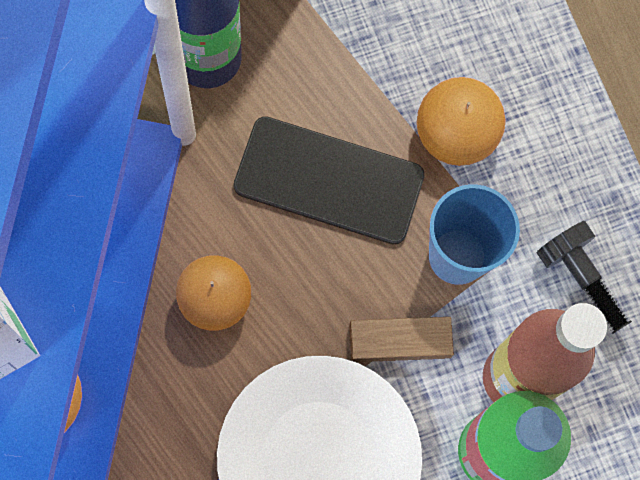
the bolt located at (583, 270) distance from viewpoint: 107.4cm
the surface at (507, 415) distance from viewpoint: 93.5cm
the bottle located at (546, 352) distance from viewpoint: 91.0cm
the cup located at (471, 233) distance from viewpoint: 110.6cm
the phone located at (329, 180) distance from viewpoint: 111.0cm
